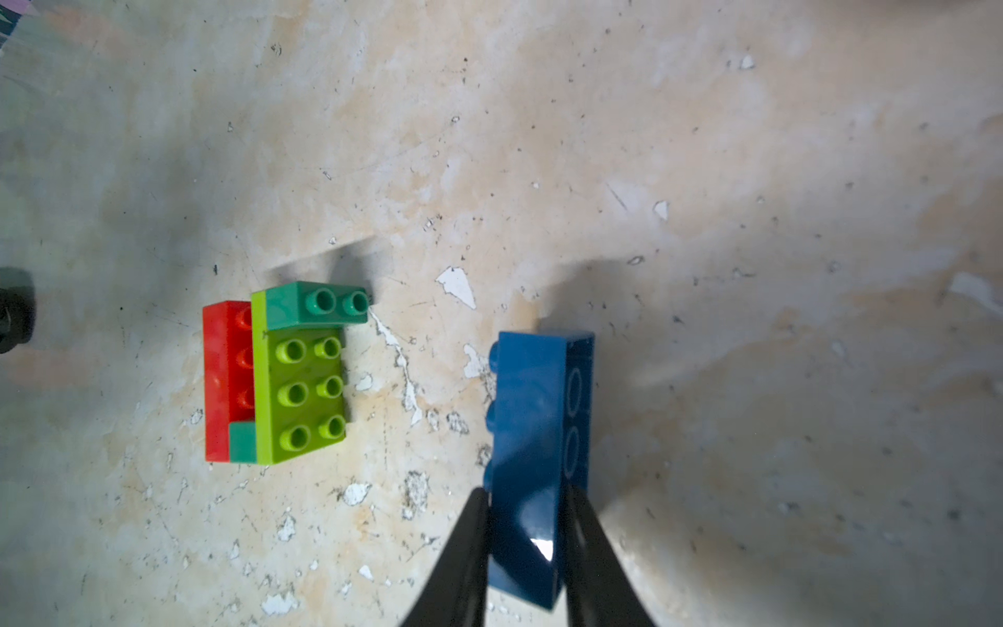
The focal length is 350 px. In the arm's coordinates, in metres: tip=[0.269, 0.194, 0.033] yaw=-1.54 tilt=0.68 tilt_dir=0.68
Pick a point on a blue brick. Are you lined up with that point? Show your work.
Blue brick: at (534, 413)
Spot straight below the gripper: (519, 506)
Gap right in the image: about 0.008 m
Gap up in the image: about 0.026 m
Image right, in the arm's axes = (cos(yaw), sin(yaw)) = (cos(-1.54), sin(-1.54)) = (0.031, -1.000)
Image up, in the arm's axes = (-sin(yaw), cos(yaw)) = (1.000, 0.031)
Move = gap right * image right + gap up * image up = 0.008 * (0.031, -1.000) + 0.026 * (1.000, 0.031) = (0.026, -0.007) m
Goal = tip + move = (0.269, 0.194) + (0.026, -0.007) = (0.295, 0.187) m
Distance to move = sqrt(0.026^2 + (-0.007)^2) = 0.027 m
Lined up (within 0.02 m)? 0.027 >= 0.02, so no
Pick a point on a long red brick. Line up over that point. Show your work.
Long red brick: at (220, 380)
Spot straight below the gripper: (519, 506)
Gap right in the image: about -0.133 m
Gap up in the image: about 0.024 m
Image right, in the arm's axes = (cos(yaw), sin(yaw)) = (cos(-1.54), sin(-1.54)) = (0.031, -1.000)
Image up, in the arm's axes = (-sin(yaw), cos(yaw)) = (1.000, 0.031)
Move = gap right * image right + gap up * image up = -0.133 * (0.031, -1.000) + 0.024 * (1.000, 0.031) = (0.020, 0.134) m
Goal = tip + move = (0.269, 0.194) + (0.020, 0.134) = (0.289, 0.328) m
Distance to move = sqrt(0.020^2 + 0.134^2) = 0.135 m
Lined up before moving (within 0.02 m)? 0.135 >= 0.02, so no
